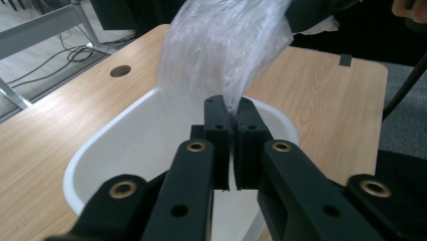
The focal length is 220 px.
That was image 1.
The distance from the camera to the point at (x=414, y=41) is 1.01 m.
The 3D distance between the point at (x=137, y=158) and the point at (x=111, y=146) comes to 0.03 m.
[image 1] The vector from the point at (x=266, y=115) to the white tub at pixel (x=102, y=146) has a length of 0.12 m.
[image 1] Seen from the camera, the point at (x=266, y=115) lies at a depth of 0.16 m.
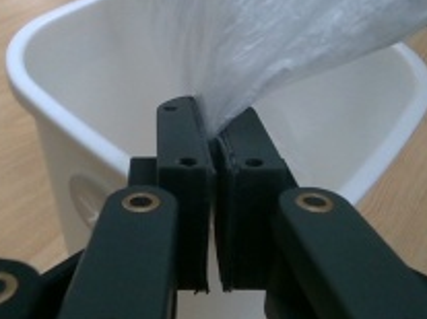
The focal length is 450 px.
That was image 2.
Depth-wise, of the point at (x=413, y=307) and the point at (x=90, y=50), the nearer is the point at (x=413, y=307).
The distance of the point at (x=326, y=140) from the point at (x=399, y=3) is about 0.10 m.
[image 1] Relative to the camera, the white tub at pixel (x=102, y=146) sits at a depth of 0.16 m.
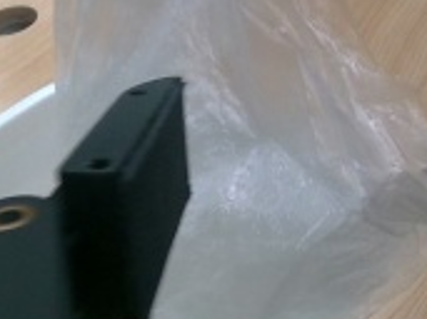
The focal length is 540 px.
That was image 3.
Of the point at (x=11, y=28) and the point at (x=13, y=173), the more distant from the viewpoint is the point at (x=11, y=28).
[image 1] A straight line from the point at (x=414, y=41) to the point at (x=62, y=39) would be 2.68 m long.
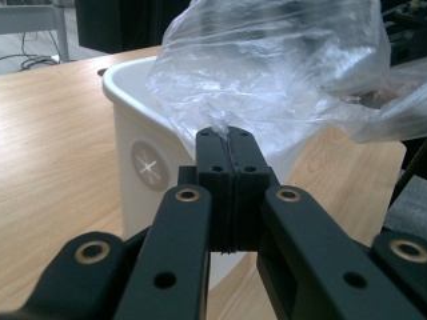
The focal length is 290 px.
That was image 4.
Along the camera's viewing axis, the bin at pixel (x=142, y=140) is 0.17 m out.
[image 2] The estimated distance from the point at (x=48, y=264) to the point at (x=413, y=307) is 0.24 m.
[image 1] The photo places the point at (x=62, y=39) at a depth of 2.11 m.
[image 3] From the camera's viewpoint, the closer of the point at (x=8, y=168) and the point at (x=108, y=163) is the point at (x=108, y=163).
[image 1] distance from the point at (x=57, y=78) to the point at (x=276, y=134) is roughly 2.01 m
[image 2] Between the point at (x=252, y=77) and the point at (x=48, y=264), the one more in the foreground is the point at (x=252, y=77).
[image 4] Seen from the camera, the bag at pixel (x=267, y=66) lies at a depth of 0.14 m.
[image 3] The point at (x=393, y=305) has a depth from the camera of 0.29 m.
